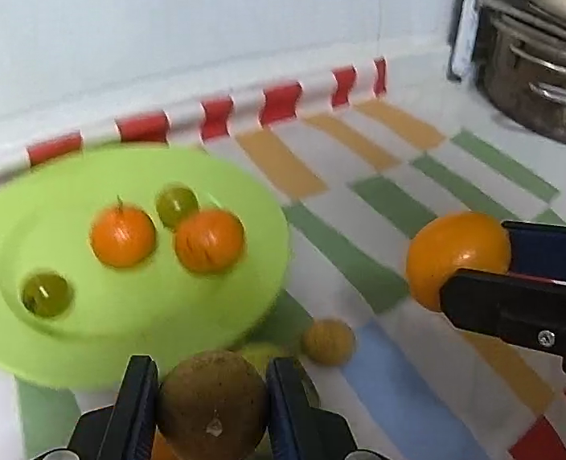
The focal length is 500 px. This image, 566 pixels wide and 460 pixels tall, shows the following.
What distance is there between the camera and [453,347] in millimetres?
269

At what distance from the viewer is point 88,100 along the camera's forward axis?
14.20 inches

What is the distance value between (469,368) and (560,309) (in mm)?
157

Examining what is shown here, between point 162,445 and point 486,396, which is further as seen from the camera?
point 486,396

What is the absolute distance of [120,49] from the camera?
1.164 ft

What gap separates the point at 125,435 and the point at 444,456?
18.8cm

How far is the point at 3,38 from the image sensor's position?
0.956 ft

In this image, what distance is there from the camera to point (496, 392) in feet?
0.807

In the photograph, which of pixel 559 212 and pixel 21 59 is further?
pixel 559 212

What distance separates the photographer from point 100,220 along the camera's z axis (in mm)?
277

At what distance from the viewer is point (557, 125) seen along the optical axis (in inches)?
19.23

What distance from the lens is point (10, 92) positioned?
317mm

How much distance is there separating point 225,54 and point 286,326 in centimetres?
25.8

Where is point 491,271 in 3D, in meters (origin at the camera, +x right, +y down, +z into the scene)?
(0.069, 0.013, 0.152)

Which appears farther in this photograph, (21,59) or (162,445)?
(21,59)

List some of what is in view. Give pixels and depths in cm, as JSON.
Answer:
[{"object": "green plate", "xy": [217, 295], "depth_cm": 27.4}, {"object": "small brown fruit", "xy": [330, 341], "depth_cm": 24.3}, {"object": "brown round fruit", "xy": [213, 412], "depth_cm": 9.9}]

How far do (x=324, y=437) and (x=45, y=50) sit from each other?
0.339 metres

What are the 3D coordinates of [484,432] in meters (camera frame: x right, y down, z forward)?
(0.108, 0.102, 0.227)
